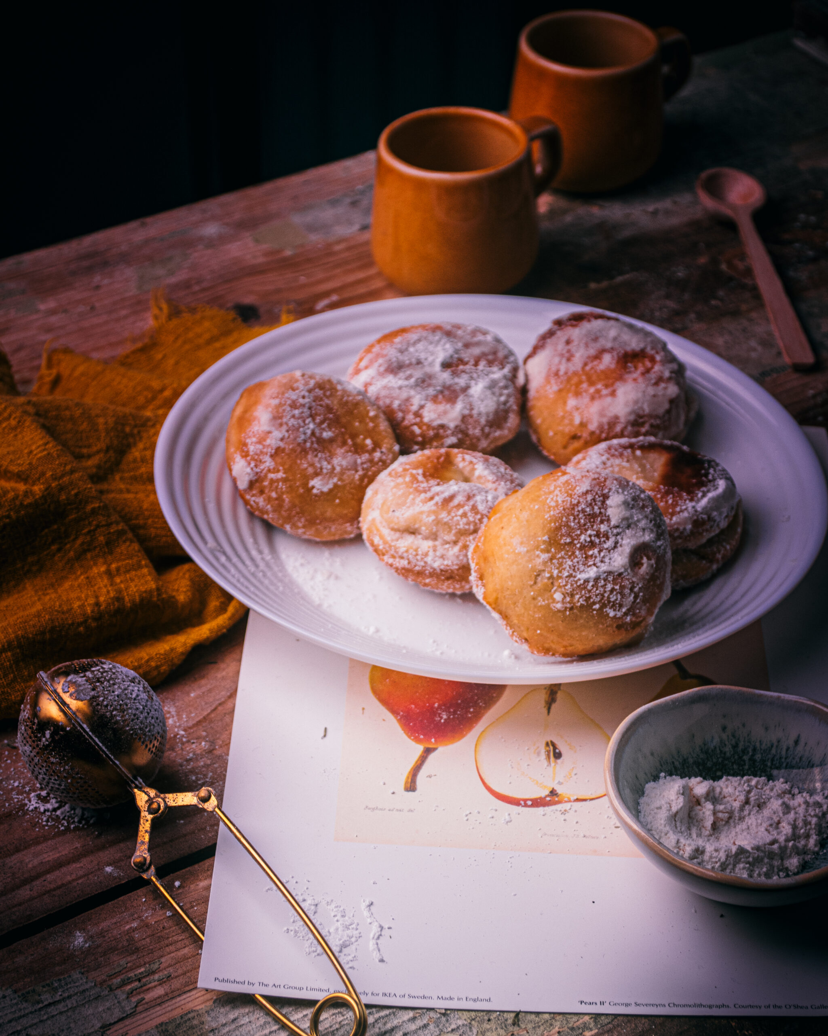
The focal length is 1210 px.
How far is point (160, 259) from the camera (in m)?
0.687
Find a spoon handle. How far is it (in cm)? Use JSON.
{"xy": [775, 298], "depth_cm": 65.4}
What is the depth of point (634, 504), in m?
0.476
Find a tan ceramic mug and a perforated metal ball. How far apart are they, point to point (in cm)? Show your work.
Tan ceramic mug: pixel (459, 199), depth ~ 58.6 cm
Perforated metal ball: pixel (106, 720), depth ~ 44.0 cm
Gap across the image ~ 26.4 cm
Depth gap = 58.6 - 44.0 = 14.6 cm
Total distance = sqrt(gap across the image**2 + depth gap**2) = sqrt(26.4**2 + 14.6**2) = 30.2 cm
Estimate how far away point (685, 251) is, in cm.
69.3
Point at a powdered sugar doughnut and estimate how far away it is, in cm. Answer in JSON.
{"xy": [573, 563], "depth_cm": 46.7}
